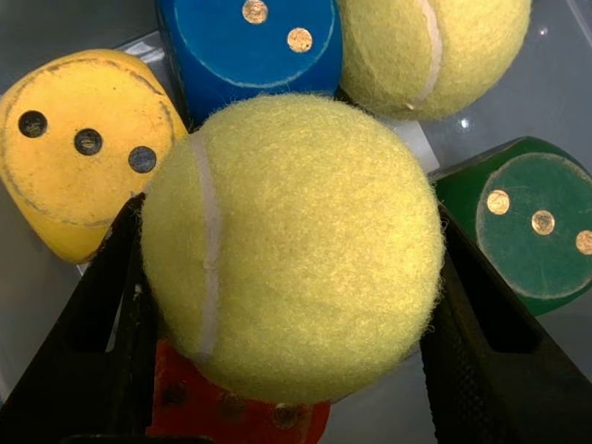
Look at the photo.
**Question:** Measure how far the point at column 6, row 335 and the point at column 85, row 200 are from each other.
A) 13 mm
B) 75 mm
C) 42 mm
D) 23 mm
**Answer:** C

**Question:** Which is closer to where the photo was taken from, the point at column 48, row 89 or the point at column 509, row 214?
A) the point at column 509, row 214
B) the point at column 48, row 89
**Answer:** B

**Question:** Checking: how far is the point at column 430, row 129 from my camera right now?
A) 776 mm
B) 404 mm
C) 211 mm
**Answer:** C

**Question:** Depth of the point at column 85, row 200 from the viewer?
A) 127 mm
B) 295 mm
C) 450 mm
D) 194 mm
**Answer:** A

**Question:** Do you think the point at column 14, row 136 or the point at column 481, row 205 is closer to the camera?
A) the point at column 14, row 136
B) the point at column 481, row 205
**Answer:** A

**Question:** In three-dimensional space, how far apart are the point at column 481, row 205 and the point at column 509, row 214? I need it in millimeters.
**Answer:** 9 mm

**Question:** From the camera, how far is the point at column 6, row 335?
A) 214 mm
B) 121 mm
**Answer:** B

